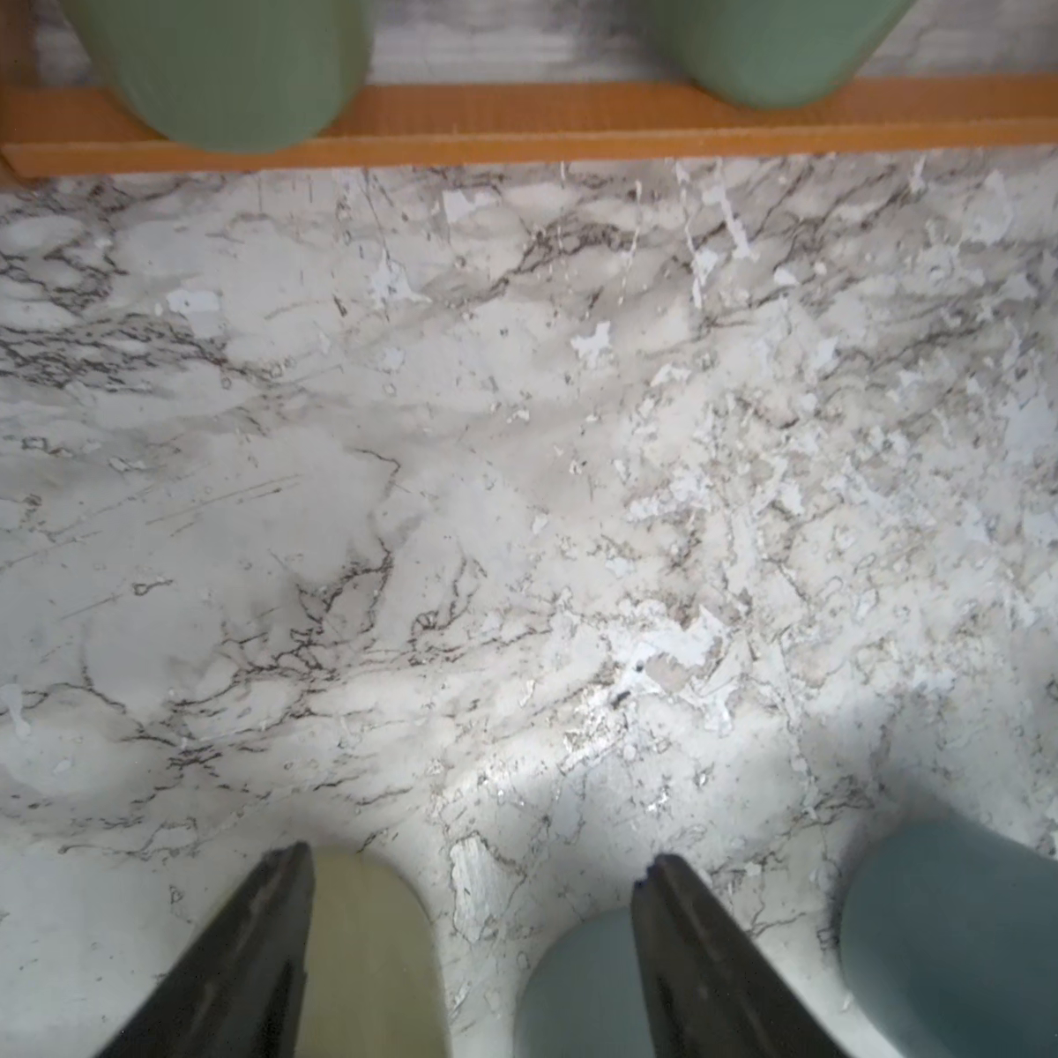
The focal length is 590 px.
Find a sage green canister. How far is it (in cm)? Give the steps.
Location: (238, 75)
Opposite edges: (103, 76), (365, 76)
Apparent size = 365 - 103 = 262 px
Real size ≈ 6.0 cm
Depth = focal length × real size / apparent size = 590 × 6.0 / 262 = 13.5 cm
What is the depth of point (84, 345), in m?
0.176
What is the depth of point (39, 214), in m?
0.175
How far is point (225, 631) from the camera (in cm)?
18.0
